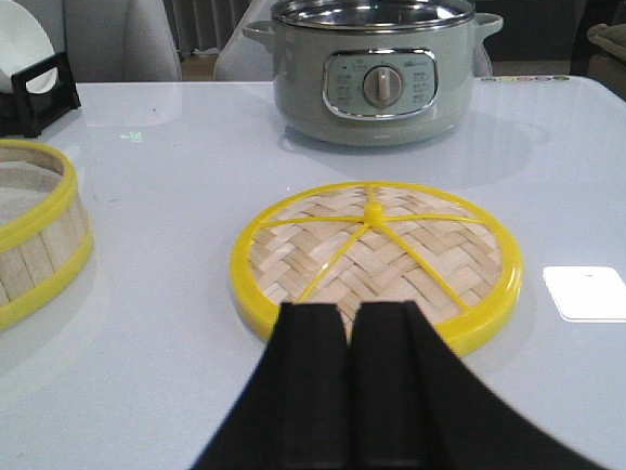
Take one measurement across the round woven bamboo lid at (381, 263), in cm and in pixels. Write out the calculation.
Real size ≈ 21.3 cm
Opposite edges: (233, 251), (520, 276)
Size in pixels = sqrt((520 - 233)^2 + (276 - 251)^2) = 288 px
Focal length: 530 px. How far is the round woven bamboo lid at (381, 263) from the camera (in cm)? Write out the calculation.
Distance from the camera = focal length * real size / size in pixels = 530 * 21.3 / 288 = 39.2 cm
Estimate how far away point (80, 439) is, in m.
0.290
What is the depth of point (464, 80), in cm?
60.2
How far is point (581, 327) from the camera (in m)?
0.357
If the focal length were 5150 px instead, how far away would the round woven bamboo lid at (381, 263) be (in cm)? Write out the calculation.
Distance from the camera = focal length * real size / size in pixels = 5150 * 21.3 / 288 = 380.9 cm
